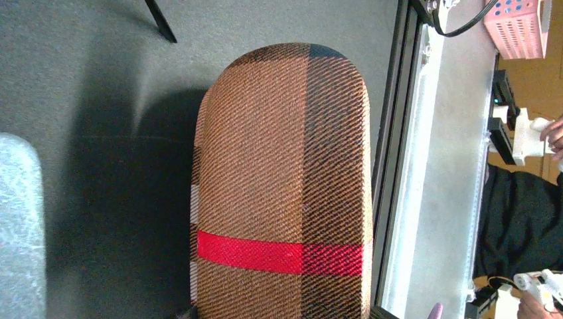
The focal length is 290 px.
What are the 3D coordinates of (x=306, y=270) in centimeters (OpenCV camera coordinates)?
(0.6, 3.1, 8.3)

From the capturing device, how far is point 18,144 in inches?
2.94

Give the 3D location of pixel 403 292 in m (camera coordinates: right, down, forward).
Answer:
(0.148, 0.161, 0.355)

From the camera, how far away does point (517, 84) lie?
7.883ft

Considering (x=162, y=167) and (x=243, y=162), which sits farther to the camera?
(x=162, y=167)

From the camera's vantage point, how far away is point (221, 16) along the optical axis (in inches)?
5.93

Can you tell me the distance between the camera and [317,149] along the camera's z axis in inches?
3.41

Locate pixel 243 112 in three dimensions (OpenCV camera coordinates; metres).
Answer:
(-0.013, -0.016, 0.094)

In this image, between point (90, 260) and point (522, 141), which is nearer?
point (90, 260)

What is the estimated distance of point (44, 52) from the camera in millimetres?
101

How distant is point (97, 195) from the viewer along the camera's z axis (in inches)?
4.57

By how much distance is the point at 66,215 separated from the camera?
4.29 inches

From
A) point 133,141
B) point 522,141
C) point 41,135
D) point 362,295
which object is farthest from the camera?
point 522,141

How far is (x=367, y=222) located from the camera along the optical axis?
84 mm

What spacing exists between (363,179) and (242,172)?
0.121 feet

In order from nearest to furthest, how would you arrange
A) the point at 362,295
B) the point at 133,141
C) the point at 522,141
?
the point at 362,295
the point at 133,141
the point at 522,141

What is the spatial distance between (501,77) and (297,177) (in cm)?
80.4

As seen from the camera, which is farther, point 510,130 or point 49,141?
point 510,130

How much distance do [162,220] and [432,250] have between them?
42.1 centimetres

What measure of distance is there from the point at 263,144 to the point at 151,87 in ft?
0.23

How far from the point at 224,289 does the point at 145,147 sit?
74mm

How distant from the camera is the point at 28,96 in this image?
9.9cm

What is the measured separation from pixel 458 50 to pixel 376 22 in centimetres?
27.9
